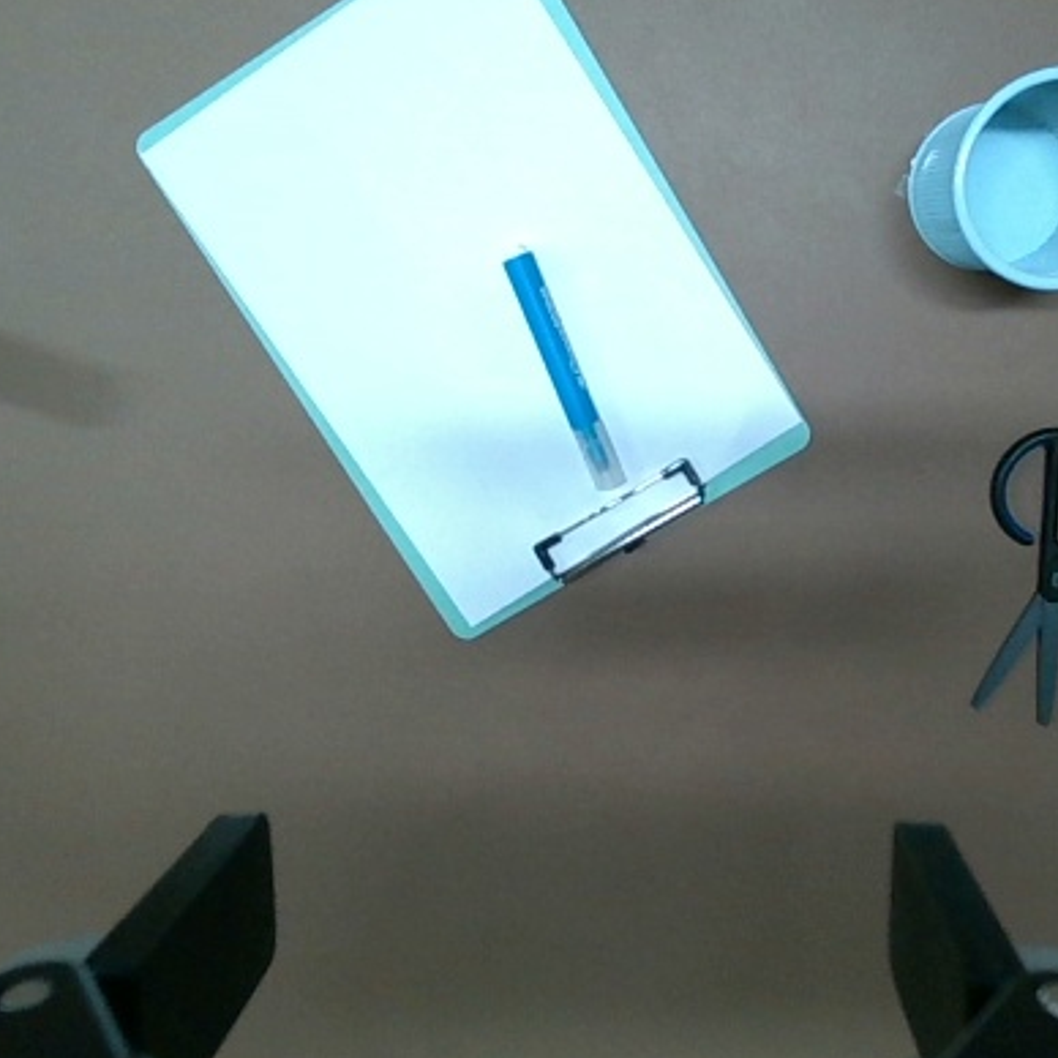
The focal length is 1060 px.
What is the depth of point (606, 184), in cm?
53.0
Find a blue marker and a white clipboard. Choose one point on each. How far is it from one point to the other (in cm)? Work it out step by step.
Blue marker: at (560, 372), depth ≈ 53.6 cm
White clipboard: at (470, 265), depth ≈ 53.8 cm
Gap across the image ≈ 7.2 cm
Depth gap = 53.8 − 53.6 = 0.2 cm
Straight-line distance = √(gap across the image² + depth gap²) = √(7.2² + 0.2²) = 7.2 cm
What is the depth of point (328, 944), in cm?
61.7
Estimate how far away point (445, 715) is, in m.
0.588
